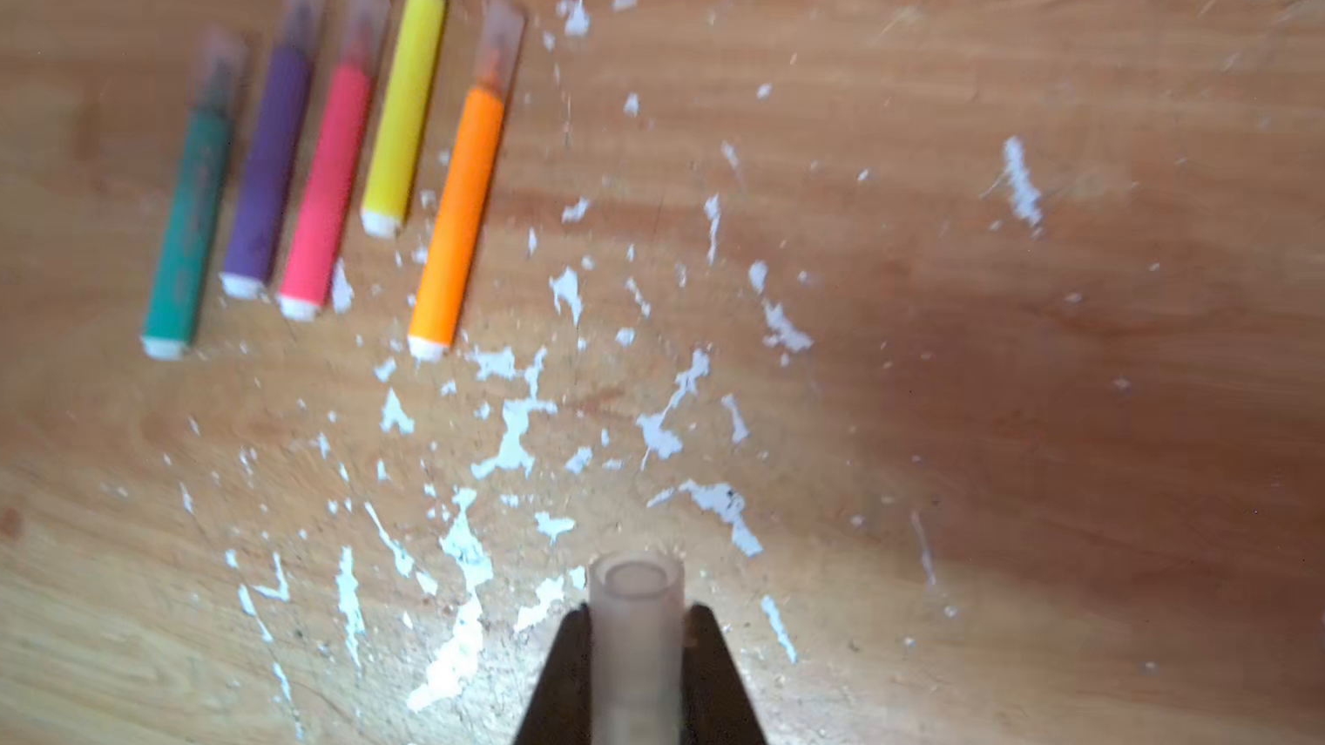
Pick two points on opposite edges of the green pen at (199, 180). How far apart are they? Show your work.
Real span ≈ 13.7 cm
Edges: (162, 359), (229, 38)
Span in pixels = √((229 - 162)² + (359 - 38)²) = 328 px
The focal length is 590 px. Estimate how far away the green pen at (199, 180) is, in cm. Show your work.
Distance from the camera = focal length × real span / span in pixels = 590 × 13.7 / 328 = 24.6 cm
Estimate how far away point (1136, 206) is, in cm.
18.7
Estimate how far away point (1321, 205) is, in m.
0.178
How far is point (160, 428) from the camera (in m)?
0.244
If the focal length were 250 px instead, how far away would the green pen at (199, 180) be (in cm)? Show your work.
Distance from the camera = focal length × real span / span in pixels = 250 × 13.7 / 328 = 10.4 cm
